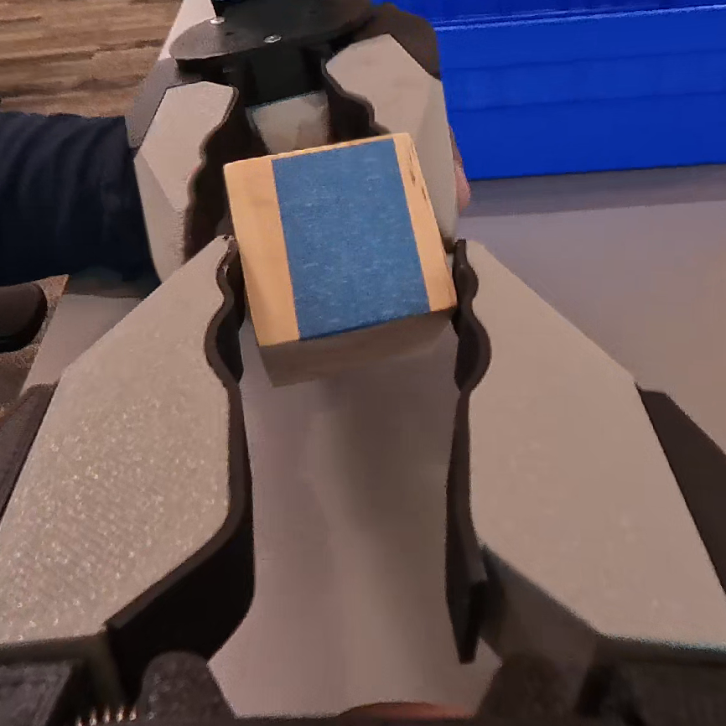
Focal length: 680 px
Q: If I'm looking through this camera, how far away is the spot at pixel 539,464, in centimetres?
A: Roughly 8.3cm from the viewpoint.
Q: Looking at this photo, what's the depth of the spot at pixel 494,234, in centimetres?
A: The spot at pixel 494,234 sits about 39.0cm away.
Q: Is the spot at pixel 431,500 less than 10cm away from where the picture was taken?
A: no
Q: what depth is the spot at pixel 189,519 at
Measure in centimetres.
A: That's 7.5cm.
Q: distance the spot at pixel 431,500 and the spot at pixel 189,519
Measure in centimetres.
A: 18.9cm or so.
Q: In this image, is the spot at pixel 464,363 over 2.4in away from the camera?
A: yes
